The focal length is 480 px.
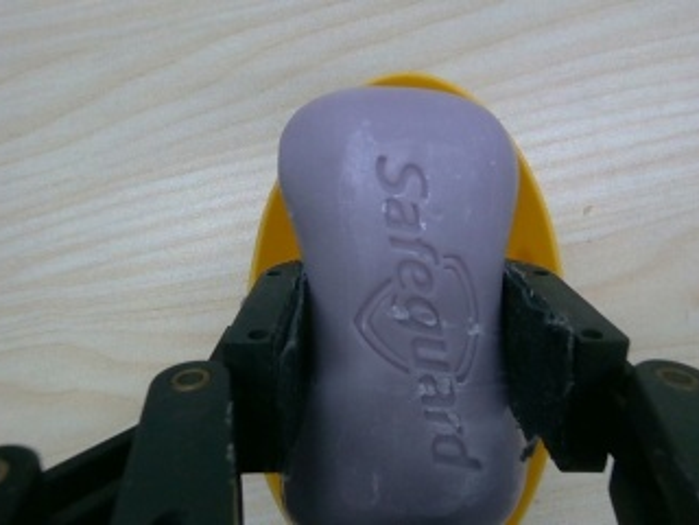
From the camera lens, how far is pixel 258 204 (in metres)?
0.174

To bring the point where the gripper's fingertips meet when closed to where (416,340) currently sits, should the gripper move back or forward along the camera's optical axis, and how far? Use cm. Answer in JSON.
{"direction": "back", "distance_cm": 4.1}

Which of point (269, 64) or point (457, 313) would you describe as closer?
point (457, 313)

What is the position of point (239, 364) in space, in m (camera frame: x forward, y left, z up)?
(0.068, 0.016, -0.014)

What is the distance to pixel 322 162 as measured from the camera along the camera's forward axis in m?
0.072

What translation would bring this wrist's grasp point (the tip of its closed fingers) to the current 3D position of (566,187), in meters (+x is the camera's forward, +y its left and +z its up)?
(0.052, -0.064, 0.034)

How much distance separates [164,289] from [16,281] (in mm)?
56

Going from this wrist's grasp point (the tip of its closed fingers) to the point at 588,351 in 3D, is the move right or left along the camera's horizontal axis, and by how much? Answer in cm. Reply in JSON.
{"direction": "right", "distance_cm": 2.0}

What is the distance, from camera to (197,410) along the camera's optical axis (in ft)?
0.199

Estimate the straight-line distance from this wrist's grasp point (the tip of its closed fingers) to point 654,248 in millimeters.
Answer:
107

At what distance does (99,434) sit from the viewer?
173 millimetres

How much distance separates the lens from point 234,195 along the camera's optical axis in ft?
0.573

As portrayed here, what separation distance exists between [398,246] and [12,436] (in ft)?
0.587

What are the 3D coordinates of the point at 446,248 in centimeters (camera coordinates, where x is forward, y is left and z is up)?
(7.1, -1.5, 0.2)

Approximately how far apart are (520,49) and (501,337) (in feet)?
0.430

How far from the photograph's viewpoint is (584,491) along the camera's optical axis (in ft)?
0.524

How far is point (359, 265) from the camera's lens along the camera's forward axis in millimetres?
71

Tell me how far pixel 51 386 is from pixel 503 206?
17.5cm

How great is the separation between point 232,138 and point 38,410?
0.398 feet

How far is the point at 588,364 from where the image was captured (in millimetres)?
65

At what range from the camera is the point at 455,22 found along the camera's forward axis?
0.171 meters

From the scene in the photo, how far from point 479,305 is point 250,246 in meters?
0.114

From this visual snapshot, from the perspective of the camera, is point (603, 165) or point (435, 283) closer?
point (435, 283)

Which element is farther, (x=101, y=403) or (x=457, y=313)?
(x=101, y=403)

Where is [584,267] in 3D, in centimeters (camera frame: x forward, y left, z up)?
(16.4, -8.3, -0.2)
